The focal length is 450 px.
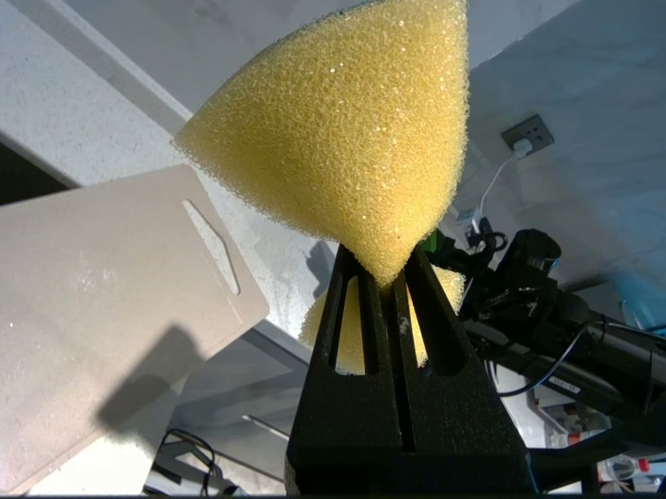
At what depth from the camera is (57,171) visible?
52.4 cm

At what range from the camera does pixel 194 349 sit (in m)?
0.562

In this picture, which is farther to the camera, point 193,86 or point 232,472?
point 232,472

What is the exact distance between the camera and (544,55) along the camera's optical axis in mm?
885

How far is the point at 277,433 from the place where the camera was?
110.2 cm

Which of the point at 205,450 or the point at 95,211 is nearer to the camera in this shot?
the point at 95,211

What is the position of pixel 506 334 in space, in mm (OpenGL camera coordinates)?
(217, -106, -558)

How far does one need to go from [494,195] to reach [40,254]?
1.005 metres

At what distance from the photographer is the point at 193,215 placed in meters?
0.638

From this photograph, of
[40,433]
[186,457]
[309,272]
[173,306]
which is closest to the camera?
[40,433]

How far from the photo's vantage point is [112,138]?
0.587m

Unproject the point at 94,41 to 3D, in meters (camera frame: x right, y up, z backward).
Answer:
(-0.294, 0.258, -0.568)

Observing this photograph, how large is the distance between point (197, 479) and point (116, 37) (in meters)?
1.007

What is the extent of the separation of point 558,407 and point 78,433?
1.175m

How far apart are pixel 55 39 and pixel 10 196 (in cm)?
20.3

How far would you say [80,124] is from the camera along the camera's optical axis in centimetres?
56.2

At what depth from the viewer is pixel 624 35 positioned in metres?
0.832

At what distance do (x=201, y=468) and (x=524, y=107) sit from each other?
3.828 feet

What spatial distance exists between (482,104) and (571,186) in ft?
1.071

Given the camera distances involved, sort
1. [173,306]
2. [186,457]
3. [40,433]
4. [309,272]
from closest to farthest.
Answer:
[40,433], [173,306], [309,272], [186,457]

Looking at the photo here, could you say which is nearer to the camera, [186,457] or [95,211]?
[95,211]

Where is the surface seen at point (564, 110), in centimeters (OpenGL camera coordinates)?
(49.9, 29.9, -96.0)

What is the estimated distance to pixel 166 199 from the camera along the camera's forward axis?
2.009 ft
